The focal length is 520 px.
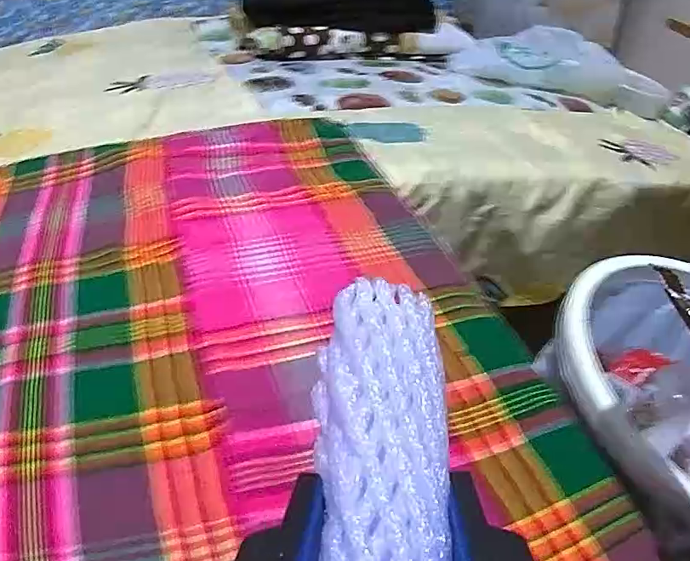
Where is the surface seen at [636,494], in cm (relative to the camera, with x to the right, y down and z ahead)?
(13.9, 9.8, 20.6)

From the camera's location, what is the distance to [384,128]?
0.708 metres

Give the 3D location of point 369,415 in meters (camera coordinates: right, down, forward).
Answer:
(0.005, 0.028, 0.107)

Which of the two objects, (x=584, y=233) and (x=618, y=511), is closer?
(x=618, y=511)

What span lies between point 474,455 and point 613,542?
0.236 feet

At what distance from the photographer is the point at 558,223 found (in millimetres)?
666

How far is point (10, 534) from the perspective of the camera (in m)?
0.157

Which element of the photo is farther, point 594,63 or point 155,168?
point 594,63

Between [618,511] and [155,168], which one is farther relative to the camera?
[155,168]

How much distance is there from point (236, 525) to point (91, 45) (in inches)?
47.86

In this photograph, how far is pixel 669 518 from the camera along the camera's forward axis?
0.193 meters

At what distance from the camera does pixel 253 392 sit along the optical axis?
22.6cm

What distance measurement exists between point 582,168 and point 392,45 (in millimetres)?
551

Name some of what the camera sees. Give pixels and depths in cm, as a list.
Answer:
- plaid cloth (66,363): 23.0 cm

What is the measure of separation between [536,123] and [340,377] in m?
0.819

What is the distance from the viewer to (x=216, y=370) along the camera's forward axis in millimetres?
234

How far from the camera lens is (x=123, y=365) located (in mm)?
232

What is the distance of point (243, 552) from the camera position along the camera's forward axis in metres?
0.084
